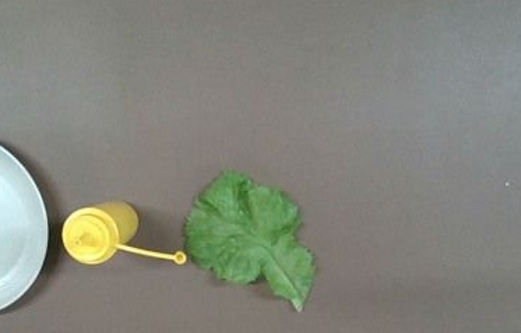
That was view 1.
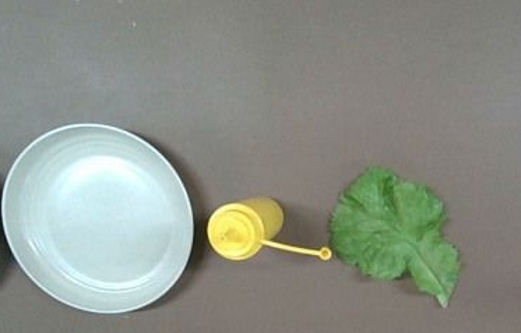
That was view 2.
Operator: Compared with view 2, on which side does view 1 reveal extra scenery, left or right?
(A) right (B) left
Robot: A
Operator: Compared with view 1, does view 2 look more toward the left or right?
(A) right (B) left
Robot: B
